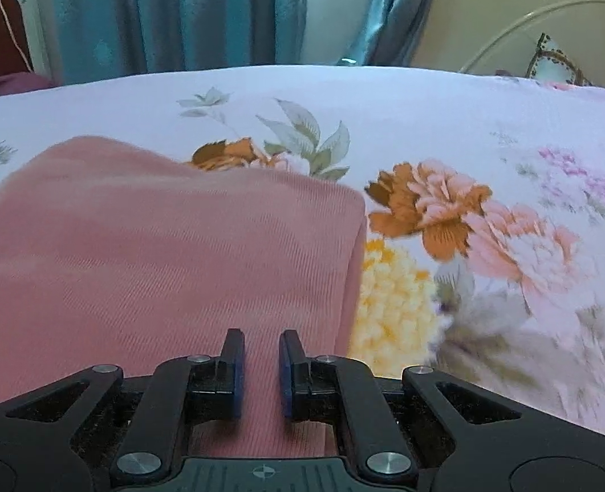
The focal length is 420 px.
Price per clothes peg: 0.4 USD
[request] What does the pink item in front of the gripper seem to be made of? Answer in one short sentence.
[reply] It seems to be made of soft, ribbed fabric.
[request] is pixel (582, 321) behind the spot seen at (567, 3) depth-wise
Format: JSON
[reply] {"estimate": false}
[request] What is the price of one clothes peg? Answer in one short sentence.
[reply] One clothes peg costs 0.4 USD.
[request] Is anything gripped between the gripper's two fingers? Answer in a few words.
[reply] Nothing appears gripped between them.
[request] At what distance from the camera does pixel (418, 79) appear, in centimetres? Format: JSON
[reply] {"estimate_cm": 49.0}
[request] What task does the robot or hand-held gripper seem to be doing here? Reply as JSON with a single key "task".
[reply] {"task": "handling or folding a pink cloth on a flower-patterned surface"}
